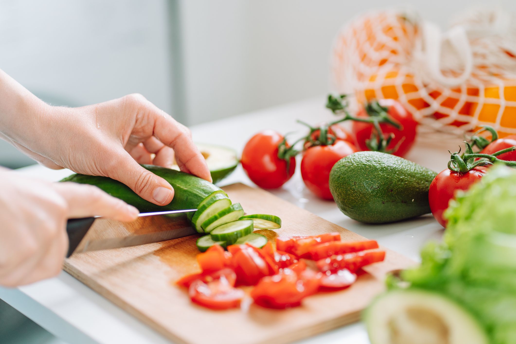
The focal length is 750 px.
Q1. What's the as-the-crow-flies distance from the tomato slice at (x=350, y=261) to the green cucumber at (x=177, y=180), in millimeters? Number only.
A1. 211

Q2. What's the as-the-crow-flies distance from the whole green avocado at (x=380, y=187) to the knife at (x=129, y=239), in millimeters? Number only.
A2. 241

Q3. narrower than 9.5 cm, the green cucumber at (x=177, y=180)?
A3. yes

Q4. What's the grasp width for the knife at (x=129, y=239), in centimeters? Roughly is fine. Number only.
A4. 3

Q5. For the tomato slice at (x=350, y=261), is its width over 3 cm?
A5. no

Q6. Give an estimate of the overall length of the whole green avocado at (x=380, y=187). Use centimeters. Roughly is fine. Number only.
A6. 10

